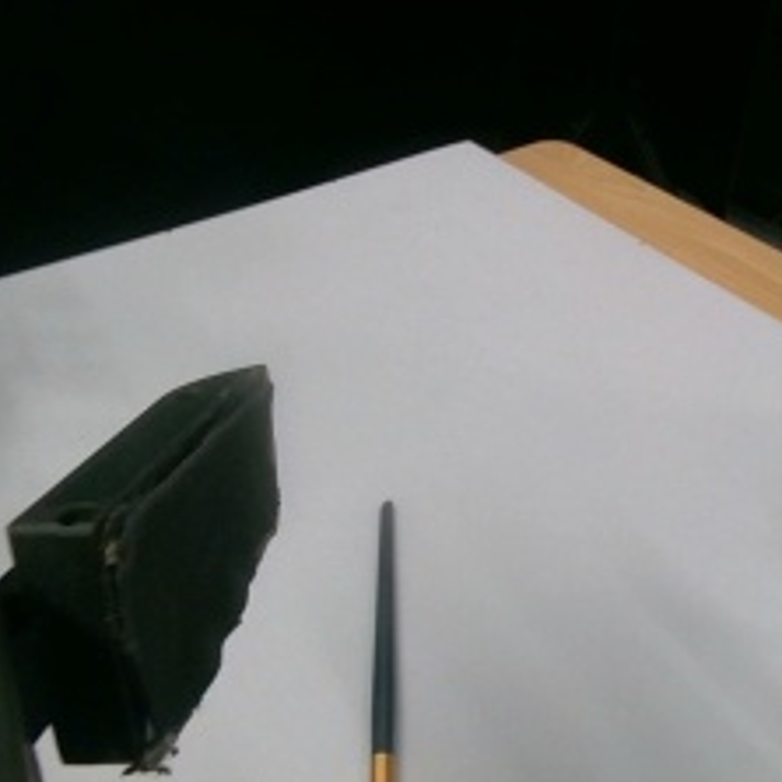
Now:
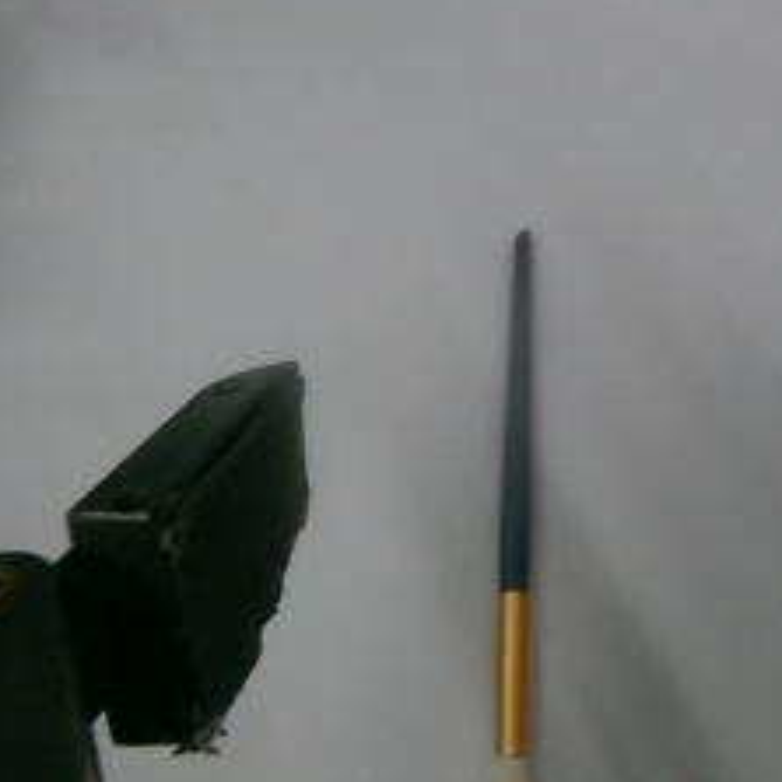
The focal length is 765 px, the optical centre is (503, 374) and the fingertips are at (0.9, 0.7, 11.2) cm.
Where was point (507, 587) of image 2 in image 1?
[377, 751]
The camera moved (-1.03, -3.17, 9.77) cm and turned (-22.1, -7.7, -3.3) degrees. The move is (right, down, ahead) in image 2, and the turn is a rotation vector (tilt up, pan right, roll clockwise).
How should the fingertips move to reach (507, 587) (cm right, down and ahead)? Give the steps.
In image 1: (377, 751)
Lens distortion: small
With the camera's turn undone = (377, 751) rotated by (22.1, 7.7, 3.3) degrees = (478, 423)
Shift in y = 423 - 587 = -164 px
Pixels from centre = 423 - 374 = 49 px
Depth = (focal length × move down - pixels from centre × move ahead) / shift = (765 × (-3.17) - 49 × 9.77) / (-164) = (-2425.05 - 478.73) / (-164) = -2903.78 / (-164) = 17.7 cm
Right of the camera = (x - centre x) × depth / focal length = (507 - 503) × 17.7 / 765 = 0.1 cm
Down from the camera = (y - centre y) × depth / focal length = (587 - 374) × 17.7 / 765 = 4.9 cm
Offset = (right, down, depth) - fingertips = (0.1, 4.9, 17.7) - (0.9, 0.7, 11.2) = (-0.8, 4.2, 6.5) cm
Between the fingers? no
